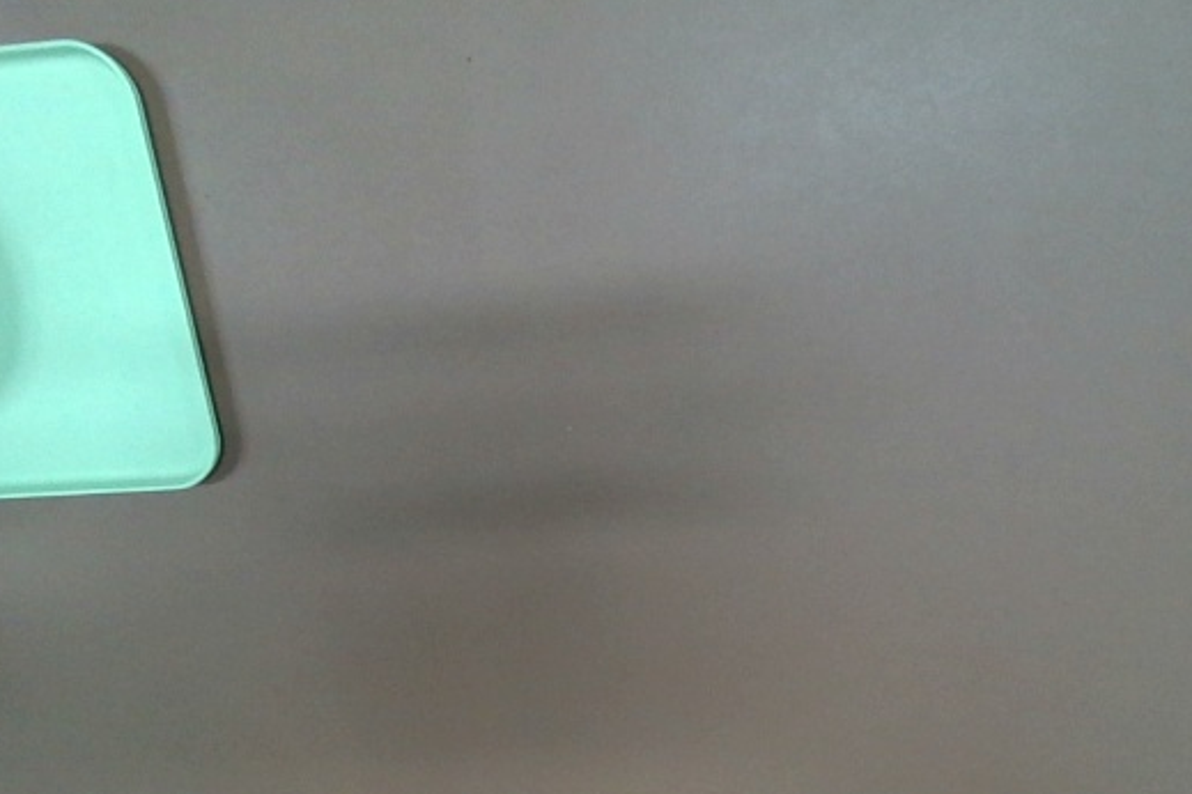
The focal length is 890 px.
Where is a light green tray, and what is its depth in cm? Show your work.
Location: (56, 366)
Edge pixels: (45, 44), (66, 491)
Apparent size = √((66 - 45)² + (491 - 44)²) = 447 px
Physical size ≈ 27.5 cm
Depth = focal length × physical size / apparent size = 890 × 27.5 / 447 = 54.8 cm
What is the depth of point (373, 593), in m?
0.608
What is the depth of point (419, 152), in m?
0.509
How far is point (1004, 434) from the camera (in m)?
0.534
